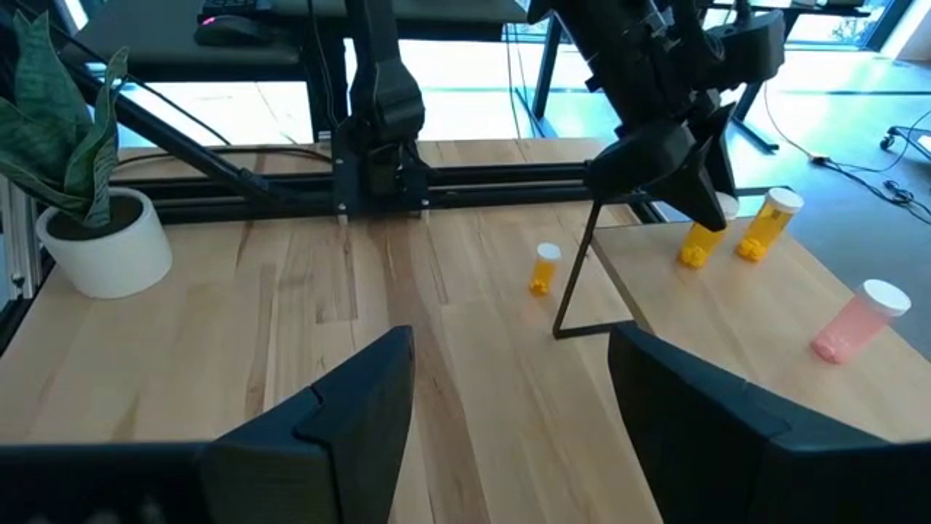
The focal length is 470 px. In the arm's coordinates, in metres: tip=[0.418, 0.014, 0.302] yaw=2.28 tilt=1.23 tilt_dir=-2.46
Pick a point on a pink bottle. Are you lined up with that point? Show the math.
Pink bottle: pixel (880, 303)
Where the gripper would land if lowered straight down: below the picture
Gap right in the picture ≈ 0.249 m
Gap up in the picture ≈ 0.133 m
Picture right, in the arm's axes = (cos(yaw), sin(yaw)) = (cos(2.28), sin(2.28)) = (-0.651, 0.759)
Picture up, in the arm's axes = (-sin(yaw), cos(yaw)) = (-0.759, -0.651)
Move = gap right × picture right + gap up × picture up = 0.249 × (-0.651, 0.759) + 0.133 × (-0.759, -0.651) = (-0.263, 0.102) m
Target = tip + move = (0.418, 0.014) + (-0.263, 0.102) = (0.155, 0.116) m
Distance to move = √((-0.263)² + 0.102²) = 0.282 m
Lined up (within 0.02 m)? 0.282 ≥ 0.02, so no
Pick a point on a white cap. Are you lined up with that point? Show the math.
White cap: pixel (783, 198)
Where the gripper would land if lowered straight down: below the picture
Gap right in the picture ≈ 0.237 m
Gap up in the picture ≈ 0.239 m
Picture right, in the arm's axes = (cos(yaw), sin(yaw)) = (cos(2.28), sin(2.28)) = (-0.651, 0.759)
Picture up, in the arm's axes = (-sin(yaw), cos(yaw)) = (-0.759, -0.651)
Move = gap right × picture right + gap up × picture up = 0.237 × (-0.651, 0.759) + 0.239 × (-0.759, -0.651) = (-0.336, 0.024) m
Target = tip + move = (0.418, 0.014) + (-0.336, 0.024) = (0.082, 0.038) m
Distance to move = √((-0.336)² + 0.024²) = 0.337 m
Lined up (within 0.02 m)? 0.337 ≥ 0.02, so no
